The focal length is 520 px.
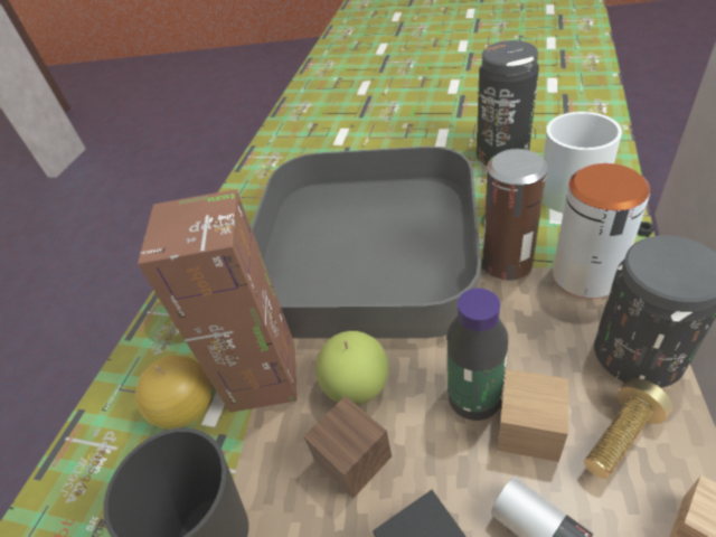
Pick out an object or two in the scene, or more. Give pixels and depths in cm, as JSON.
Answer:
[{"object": "bolt", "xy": [628, 424], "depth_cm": 40.0}, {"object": "jar", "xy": [506, 97], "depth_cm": 61.2}, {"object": "cube", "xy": [349, 445], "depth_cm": 39.9}, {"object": "can", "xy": [512, 213], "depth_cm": 48.3}]

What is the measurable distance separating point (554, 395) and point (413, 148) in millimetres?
370

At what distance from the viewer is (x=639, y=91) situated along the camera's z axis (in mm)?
2353

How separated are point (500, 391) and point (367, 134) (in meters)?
0.49

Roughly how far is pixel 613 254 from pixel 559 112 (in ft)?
1.21

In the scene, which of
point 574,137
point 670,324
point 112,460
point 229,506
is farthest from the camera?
point 574,137

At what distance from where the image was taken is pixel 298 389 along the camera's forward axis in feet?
1.62

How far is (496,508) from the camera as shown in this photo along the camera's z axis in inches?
14.70

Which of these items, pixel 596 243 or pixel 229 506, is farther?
pixel 596 243

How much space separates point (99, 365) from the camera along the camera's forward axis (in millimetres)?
1660

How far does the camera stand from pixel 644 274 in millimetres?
385

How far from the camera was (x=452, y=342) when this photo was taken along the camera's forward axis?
0.39m

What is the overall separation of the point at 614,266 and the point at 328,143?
45.8 centimetres

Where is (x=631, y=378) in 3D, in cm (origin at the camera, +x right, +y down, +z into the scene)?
(22.3, 9.0, 42.4)

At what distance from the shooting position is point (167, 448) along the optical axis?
37.9cm

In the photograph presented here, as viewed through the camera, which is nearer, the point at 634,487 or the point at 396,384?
the point at 634,487

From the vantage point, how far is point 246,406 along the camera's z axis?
1.581 feet

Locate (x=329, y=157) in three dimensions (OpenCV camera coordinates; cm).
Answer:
(-3.8, -14.7, 68.5)
